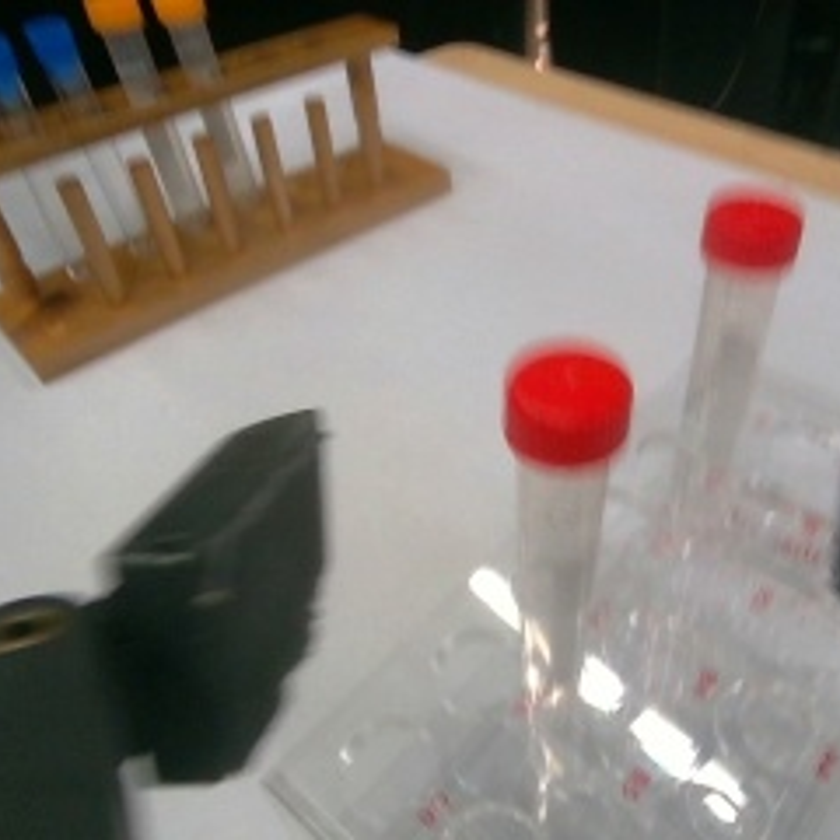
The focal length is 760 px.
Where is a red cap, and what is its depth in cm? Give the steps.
Location: (565, 414)
Edge pixels: (509, 404), (628, 404)
Span in pixels = 628 - 509 = 119 px
Physical span ~ 1.9 cm
Depth = focal length * physical span / span in pixels = 760 * 1.9 / 119 = 12.1 cm
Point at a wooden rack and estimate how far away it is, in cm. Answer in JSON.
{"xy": [68, 316], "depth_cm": 34.3}
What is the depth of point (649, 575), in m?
0.24
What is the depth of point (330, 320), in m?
0.36
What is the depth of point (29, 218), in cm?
44.3
